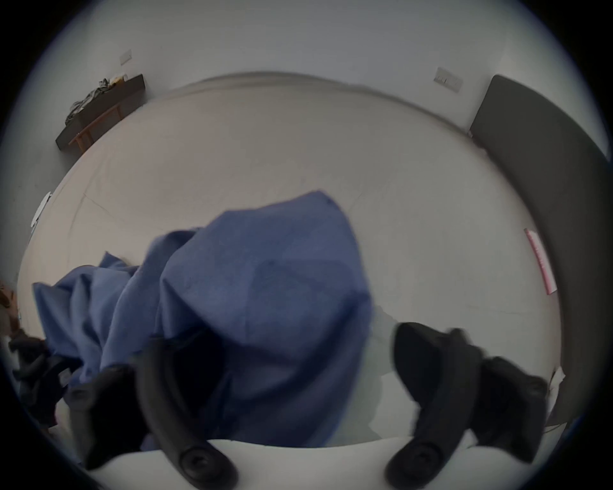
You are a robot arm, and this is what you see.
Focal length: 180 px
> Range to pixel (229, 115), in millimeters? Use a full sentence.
The camera is separated from pixel (229, 115) by 326 mm.
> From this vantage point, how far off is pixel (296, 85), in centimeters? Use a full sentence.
Along the camera's viewing axis, pixel (296, 85) is 53.3 cm out.
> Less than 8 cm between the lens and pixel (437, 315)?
no
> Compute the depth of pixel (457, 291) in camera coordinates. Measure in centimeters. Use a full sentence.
Along the camera's viewing axis, pixel (457, 291) is 15.0 cm out.
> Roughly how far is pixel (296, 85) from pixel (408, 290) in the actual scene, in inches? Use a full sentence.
A straight line from pixel (296, 85) to pixel (408, 290) would be 31.0 in long.
